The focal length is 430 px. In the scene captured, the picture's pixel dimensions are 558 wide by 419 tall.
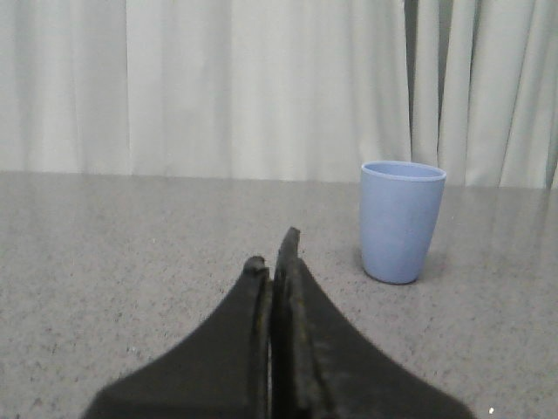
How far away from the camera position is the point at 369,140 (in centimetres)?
79.5

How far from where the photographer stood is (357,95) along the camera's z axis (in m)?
0.77

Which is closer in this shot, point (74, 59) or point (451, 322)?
point (451, 322)

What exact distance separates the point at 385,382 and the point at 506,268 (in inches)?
18.21

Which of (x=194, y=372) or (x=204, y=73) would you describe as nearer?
(x=194, y=372)

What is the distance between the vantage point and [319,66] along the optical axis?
2.465ft

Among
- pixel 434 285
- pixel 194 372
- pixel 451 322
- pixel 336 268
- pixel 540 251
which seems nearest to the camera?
pixel 194 372

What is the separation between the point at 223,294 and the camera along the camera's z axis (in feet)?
1.25

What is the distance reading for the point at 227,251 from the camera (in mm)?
473

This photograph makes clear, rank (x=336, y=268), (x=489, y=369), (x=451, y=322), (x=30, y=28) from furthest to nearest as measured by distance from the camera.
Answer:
(x=30, y=28) → (x=336, y=268) → (x=451, y=322) → (x=489, y=369)

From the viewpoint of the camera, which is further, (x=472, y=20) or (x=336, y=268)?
(x=472, y=20)

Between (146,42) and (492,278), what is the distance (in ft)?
2.04

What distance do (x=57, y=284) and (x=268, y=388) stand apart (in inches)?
14.12

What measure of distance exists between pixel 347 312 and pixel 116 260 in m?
0.24

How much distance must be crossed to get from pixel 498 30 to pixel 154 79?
0.60 m

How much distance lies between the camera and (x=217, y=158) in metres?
0.79

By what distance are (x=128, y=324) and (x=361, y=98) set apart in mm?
579

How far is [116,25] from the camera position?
714 mm

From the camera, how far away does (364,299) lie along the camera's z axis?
1.260ft

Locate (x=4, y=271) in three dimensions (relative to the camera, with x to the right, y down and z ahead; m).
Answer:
(-0.260, 0.076, 0.408)

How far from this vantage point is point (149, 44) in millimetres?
725

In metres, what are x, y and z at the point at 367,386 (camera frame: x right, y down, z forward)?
(0.012, 0.028, 0.061)

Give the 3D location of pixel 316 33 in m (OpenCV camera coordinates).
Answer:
(0.064, -0.268, 0.735)
